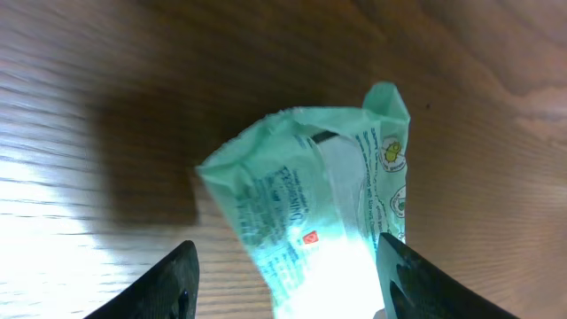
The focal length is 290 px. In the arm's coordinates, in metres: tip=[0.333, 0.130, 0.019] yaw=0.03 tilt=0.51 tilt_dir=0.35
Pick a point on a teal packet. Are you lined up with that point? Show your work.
Teal packet: at (282, 171)
Where the gripper would land: (277, 259)
Gap right in the image: about 0.002 m
Gap up in the image: about 0.031 m
Image right, in the arm's axes = (cos(yaw), sin(yaw)) = (cos(0.03), sin(0.03)) = (1.000, 0.030)
Image up, in the arm's axes = (-sin(yaw), cos(yaw)) = (-0.030, 1.000)
Move = gap right * image right + gap up * image up = 0.002 * (1.000, 0.030) + 0.031 * (-0.030, 1.000) = (0.001, 0.031) m
Target = tip + move = (0.333, 0.130) + (0.001, 0.031) = (0.334, 0.161) m
Distance to move = sqrt(0.001^2 + 0.031^2) = 0.031 m
Lined up (within 0.02 m)? 0.031 >= 0.02, so no
